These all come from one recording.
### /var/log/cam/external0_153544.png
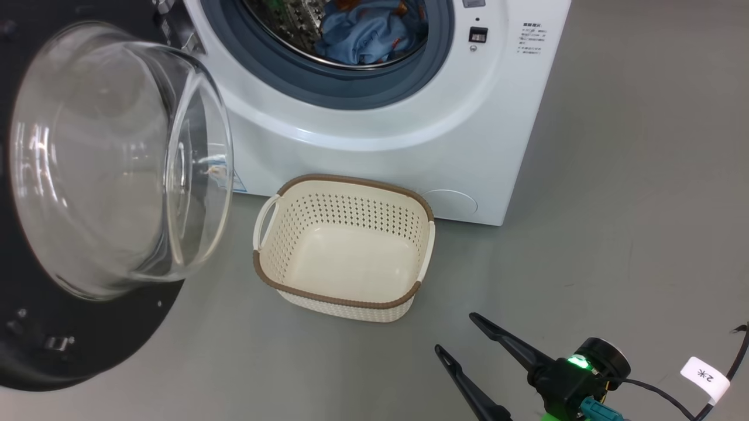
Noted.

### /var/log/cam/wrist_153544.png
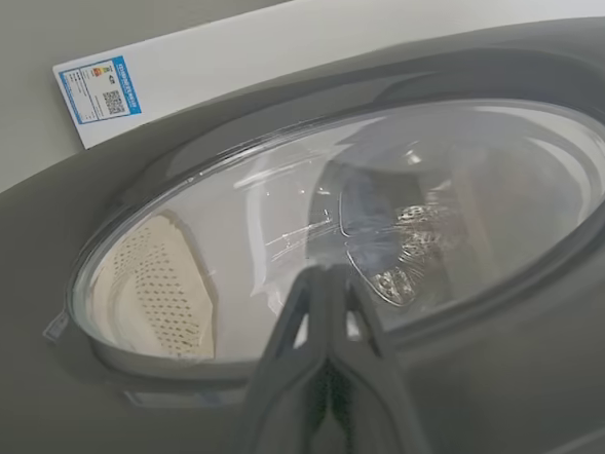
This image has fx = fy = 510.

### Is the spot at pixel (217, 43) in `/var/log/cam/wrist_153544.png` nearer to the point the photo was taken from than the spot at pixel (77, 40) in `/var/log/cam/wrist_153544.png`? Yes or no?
Yes.

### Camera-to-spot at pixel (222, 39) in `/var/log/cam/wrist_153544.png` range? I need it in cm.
49.8cm.

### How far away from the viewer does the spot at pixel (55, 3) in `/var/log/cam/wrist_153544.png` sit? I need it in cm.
61.0cm.

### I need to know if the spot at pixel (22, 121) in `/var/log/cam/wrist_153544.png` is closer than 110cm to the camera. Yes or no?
Yes.

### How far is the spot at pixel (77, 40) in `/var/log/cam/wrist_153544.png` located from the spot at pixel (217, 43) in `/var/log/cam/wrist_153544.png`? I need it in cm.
23.9cm.

